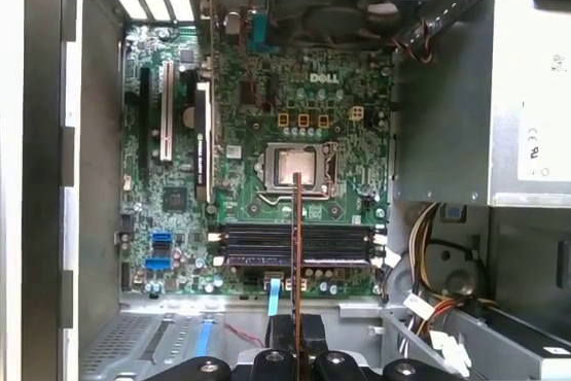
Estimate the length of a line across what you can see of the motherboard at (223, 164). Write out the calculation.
True size ≈ 24.4 cm
Endpoints: (122, 159), (386, 173)
Size in the image = √((386 - 122)² + (173 - 159)²) = 264 px
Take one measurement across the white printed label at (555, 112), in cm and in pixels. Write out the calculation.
True size ≈ 7.5 cm
Endpoints: (552, 180), (558, 55)
Size in the image = √((558 - 552)² + (180 - 55)²) = 125 px
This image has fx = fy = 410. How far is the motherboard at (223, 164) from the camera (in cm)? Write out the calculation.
Depth = focal length × true size / size in the image = 410 × 24.4 / 264 = 37.9 cm
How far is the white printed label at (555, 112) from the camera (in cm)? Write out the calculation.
Depth = focal length × true size / size in the image = 410 × 7.5 / 125 = 24.6 cm
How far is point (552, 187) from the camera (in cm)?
24.3
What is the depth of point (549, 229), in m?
0.307
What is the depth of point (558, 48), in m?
0.239
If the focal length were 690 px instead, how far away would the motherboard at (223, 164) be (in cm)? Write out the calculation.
Depth = focal length × true size / size in the image = 690 × 24.4 / 264 = 63.8 cm
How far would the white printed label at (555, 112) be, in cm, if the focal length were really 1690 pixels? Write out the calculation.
Depth = focal length × true size / size in the image = 1690 × 7.5 / 125 = 101.4 cm
